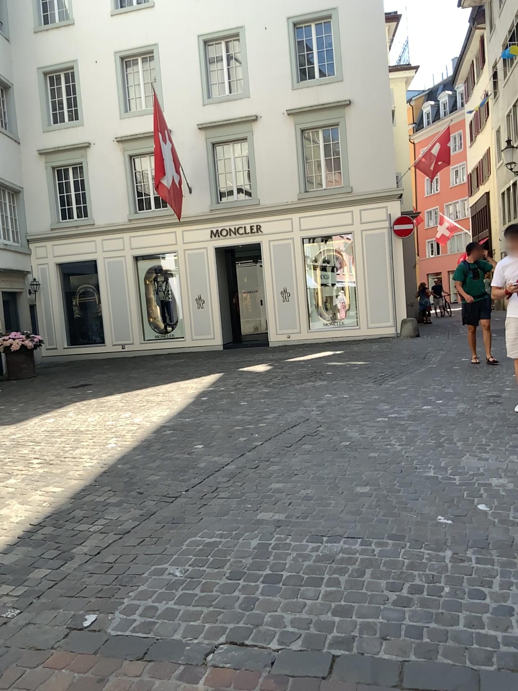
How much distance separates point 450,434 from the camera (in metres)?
4.80

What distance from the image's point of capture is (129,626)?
8.03 feet

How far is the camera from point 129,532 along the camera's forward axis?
3.46 metres

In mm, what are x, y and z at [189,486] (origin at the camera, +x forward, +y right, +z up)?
(4258, -526, -1051)

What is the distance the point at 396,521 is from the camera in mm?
3234

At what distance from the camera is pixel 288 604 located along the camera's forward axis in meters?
2.47

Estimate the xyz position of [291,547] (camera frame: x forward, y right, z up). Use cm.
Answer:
(301, 16, -107)

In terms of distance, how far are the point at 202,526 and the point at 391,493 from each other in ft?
3.95

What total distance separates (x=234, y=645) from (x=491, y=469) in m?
2.36

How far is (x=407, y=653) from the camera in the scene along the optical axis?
2090 millimetres

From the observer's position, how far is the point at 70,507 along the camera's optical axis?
398 cm

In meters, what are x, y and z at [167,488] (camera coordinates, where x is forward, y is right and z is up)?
(4.23, -0.68, -1.06)

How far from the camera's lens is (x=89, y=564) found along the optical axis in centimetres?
308

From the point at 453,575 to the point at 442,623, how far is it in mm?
395

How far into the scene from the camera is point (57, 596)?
278 cm
